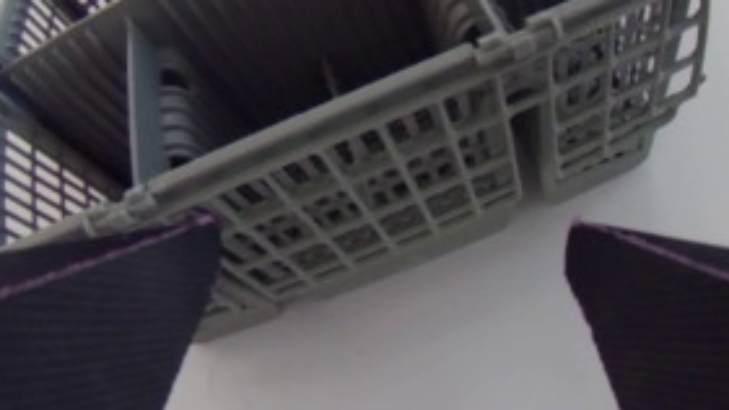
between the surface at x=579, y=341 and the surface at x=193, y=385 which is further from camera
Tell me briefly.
The surface at x=193, y=385 sits farther back.
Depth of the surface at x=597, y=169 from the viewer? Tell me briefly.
Roughly 20.7 centimeters.
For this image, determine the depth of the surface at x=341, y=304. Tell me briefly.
The camera is 23.6 centimeters from the surface at x=341, y=304.
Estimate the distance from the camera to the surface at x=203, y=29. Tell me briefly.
I'd estimate 18.6 centimeters.
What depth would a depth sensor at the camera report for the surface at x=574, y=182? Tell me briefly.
Looks like 21.0 centimeters.
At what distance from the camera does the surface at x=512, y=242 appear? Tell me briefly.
Roughly 22.5 centimeters.
